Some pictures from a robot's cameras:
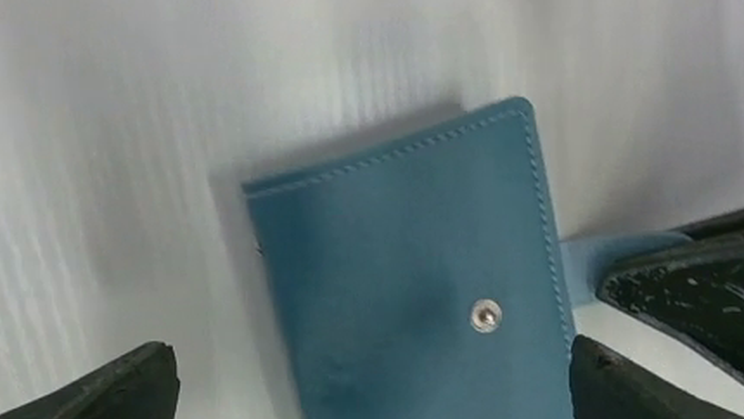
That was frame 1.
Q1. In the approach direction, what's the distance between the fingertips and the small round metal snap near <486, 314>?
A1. 0.026 m

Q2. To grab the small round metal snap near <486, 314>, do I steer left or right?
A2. right

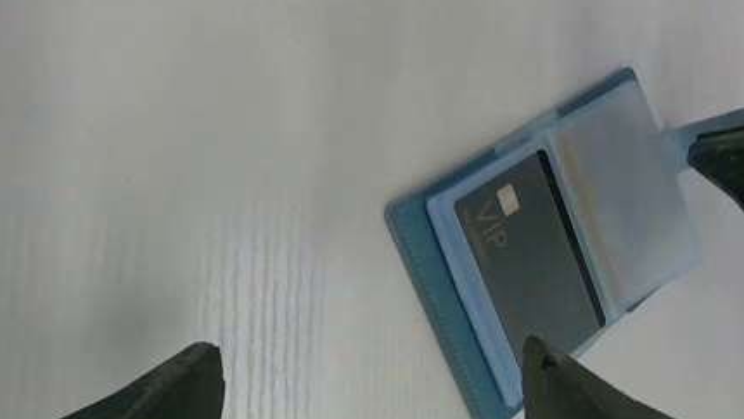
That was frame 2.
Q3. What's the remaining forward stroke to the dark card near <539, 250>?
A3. 0.108 m

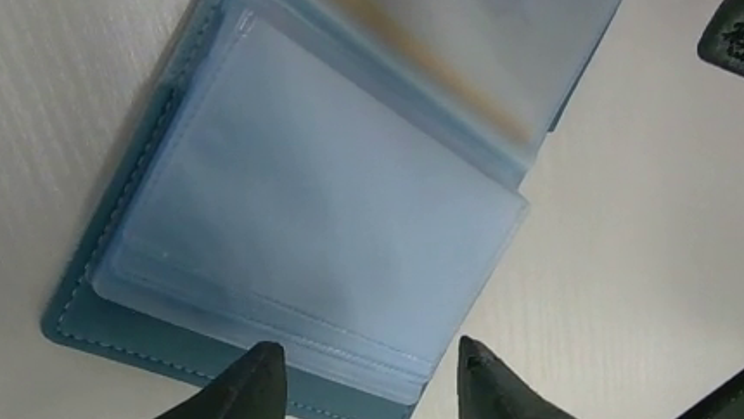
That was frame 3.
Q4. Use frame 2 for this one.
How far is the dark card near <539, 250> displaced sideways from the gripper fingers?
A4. right 0.070 m

